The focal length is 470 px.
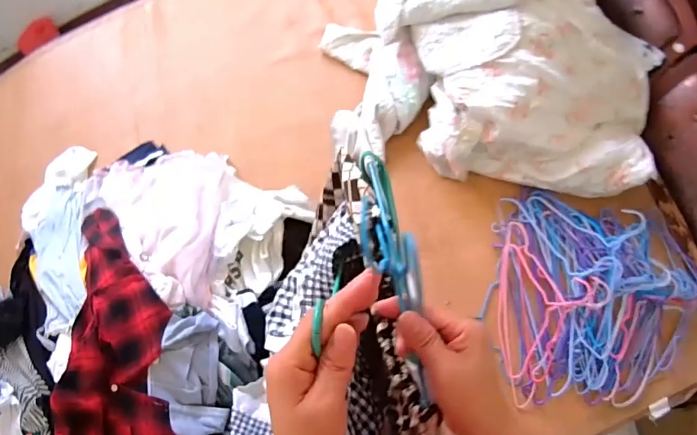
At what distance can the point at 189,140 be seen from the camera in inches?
46.21

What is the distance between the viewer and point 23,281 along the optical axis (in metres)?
0.970

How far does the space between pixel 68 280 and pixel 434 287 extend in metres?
0.823

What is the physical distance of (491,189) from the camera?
101.6 cm

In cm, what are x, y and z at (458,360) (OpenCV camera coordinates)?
(8.1, 10.3, 32.7)

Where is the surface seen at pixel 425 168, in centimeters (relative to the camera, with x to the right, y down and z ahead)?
(17.9, -11.7, 109.5)

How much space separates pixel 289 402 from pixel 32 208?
1181 millimetres

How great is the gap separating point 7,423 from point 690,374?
1582 mm

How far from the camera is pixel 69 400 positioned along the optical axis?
704 millimetres

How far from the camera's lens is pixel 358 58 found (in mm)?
1191

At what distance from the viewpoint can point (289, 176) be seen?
3.554 feet

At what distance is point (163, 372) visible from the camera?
782 mm

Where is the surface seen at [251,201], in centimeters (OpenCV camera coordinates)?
(-21.6, -3.9, 103.7)

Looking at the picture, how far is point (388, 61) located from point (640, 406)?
1.008m

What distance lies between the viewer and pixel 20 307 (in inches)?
36.04

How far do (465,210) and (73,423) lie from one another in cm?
92.5

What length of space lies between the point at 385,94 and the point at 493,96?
0.935 feet

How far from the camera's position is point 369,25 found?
124.7 centimetres
